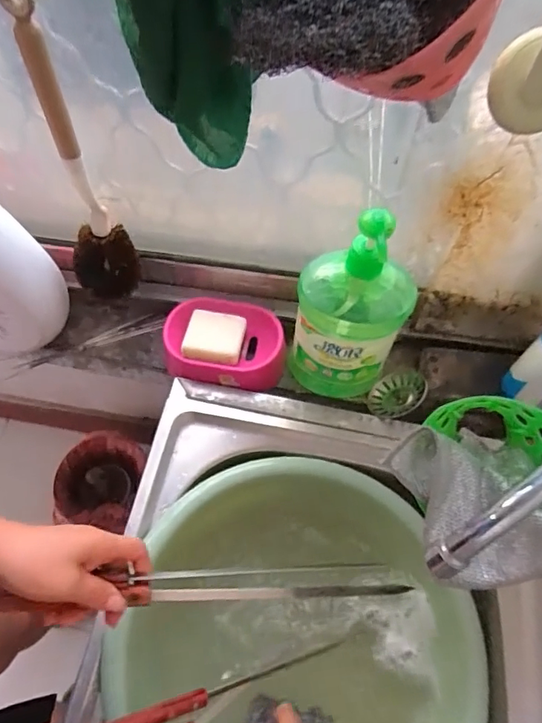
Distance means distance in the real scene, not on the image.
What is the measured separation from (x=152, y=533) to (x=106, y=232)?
1.189 feet

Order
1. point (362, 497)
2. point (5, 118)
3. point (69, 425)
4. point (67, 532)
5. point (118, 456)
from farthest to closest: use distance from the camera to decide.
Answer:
1. point (69, 425)
2. point (118, 456)
3. point (5, 118)
4. point (362, 497)
5. point (67, 532)

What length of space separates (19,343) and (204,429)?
27.8 centimetres

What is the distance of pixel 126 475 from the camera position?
1.083 meters

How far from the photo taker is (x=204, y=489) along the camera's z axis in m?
0.543

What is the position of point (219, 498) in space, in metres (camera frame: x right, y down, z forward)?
(-0.062, 0.166, 0.567)

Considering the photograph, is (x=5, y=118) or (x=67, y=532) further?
(x=5, y=118)

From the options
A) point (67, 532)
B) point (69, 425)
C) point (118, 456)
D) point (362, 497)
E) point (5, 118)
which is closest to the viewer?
point (67, 532)

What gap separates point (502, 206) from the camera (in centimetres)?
47.6

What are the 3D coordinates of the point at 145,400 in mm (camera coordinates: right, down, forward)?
(-295, 95, 1100)

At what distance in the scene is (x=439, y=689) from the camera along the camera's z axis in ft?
1.714

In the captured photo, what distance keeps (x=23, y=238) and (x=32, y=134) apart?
232 mm

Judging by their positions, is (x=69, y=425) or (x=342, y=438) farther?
(x=69, y=425)

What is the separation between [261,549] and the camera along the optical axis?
599 millimetres

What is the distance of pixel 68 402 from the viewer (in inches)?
46.49

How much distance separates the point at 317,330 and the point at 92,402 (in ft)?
2.672

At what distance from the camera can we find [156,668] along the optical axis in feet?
1.659

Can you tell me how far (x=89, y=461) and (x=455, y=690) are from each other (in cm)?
84.7

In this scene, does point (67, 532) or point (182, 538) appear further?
point (182, 538)

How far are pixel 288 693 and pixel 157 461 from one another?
30.1cm

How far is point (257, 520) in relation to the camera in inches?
23.25

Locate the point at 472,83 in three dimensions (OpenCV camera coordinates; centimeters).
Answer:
(15.7, -21.6, 39.0)

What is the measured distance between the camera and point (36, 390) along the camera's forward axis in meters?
1.158
